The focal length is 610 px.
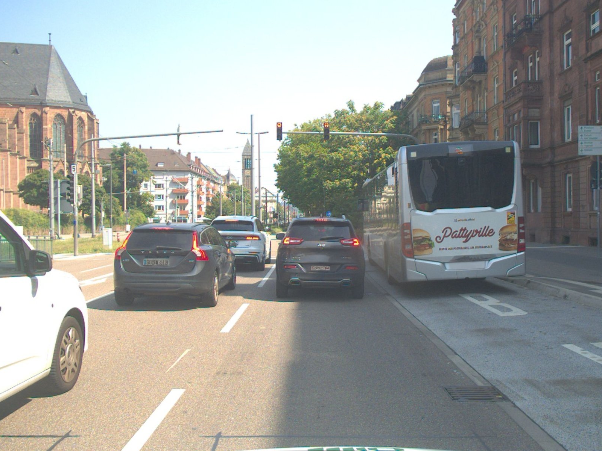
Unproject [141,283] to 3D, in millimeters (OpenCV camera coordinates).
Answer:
(-2717, 947, 10473)

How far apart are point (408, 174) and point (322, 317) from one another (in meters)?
3.64

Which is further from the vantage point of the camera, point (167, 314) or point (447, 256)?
point (447, 256)

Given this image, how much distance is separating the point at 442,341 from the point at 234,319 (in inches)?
135

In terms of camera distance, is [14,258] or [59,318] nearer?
[14,258]

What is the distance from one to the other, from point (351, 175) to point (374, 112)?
8.35 m

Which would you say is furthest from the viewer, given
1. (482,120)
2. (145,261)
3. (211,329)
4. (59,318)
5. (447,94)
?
(447,94)

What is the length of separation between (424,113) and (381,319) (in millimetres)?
61175

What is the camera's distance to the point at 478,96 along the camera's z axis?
47.8 meters

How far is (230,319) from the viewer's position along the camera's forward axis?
384 inches

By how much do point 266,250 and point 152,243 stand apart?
28.4 ft

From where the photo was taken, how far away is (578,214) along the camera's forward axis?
29.9 meters

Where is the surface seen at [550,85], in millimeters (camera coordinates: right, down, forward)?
(13581, -7257, 32599)

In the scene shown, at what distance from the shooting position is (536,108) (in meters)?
33.7

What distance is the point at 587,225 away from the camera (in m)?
28.9

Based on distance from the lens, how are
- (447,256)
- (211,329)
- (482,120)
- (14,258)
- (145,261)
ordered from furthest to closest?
(482,120), (447,256), (145,261), (211,329), (14,258)

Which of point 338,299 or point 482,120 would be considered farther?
point 482,120

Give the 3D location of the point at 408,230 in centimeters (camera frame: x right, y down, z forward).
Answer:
(217, 9, 1216)

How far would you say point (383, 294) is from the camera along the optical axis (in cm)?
1324

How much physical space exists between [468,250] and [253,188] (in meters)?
39.4

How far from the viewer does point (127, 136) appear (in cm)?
2920

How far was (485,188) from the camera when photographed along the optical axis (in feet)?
39.5

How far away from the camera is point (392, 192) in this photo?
13672 millimetres
